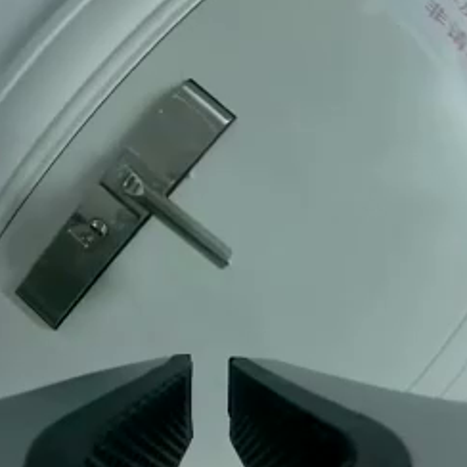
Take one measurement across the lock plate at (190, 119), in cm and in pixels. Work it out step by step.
Physical size ≈ 5.8 cm
Edge pixels: (97, 183), (144, 222)
Size in pixels = √((144 - 97)² + (222 - 183)²) = 61 px
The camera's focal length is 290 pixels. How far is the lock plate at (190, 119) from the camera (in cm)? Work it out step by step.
Distance = focal length × physical size / size in pixels = 290 × 5.8 / 61 = 27.6 cm
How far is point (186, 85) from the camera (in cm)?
25.8
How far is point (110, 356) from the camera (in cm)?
27.4
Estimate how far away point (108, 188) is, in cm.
26.1
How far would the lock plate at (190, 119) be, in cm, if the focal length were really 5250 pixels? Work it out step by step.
Distance = focal length × physical size / size in pixels = 5250 × 5.8 / 61 = 499.2 cm
